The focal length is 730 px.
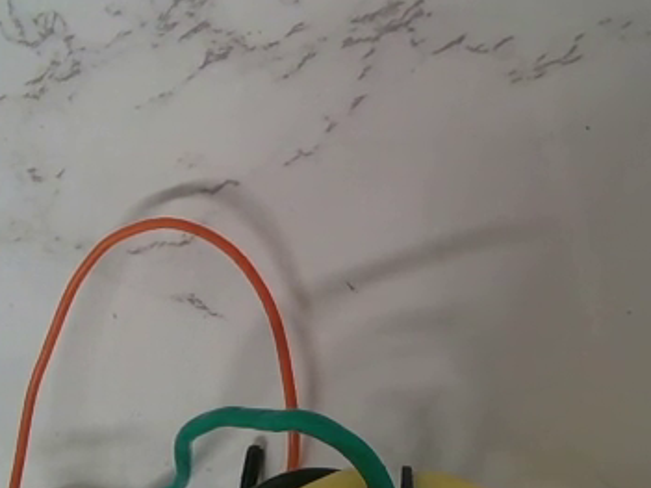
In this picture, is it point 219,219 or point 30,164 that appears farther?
point 30,164

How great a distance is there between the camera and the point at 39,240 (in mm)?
156

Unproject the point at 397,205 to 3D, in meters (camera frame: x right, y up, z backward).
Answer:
(0.011, 0.006, -0.111)

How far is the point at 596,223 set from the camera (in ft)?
0.313

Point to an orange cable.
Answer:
(275, 318)

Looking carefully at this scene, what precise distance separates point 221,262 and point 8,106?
66mm

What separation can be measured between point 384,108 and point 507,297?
34 mm

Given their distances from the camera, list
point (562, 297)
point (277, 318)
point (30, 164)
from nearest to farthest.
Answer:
point (562, 297)
point (277, 318)
point (30, 164)

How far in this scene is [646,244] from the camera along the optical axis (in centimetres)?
9.2

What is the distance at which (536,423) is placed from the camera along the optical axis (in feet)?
0.331

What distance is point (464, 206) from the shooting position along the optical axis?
0.106 metres

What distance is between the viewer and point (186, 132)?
13.4 centimetres

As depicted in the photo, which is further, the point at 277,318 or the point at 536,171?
the point at 277,318

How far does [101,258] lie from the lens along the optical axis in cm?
14.6

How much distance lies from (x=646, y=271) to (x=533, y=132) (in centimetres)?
2.4

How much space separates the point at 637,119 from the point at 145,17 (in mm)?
90

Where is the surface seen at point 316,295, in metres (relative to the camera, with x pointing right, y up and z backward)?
(-0.001, -0.008, -0.120)

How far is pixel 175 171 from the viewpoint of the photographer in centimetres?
13.5
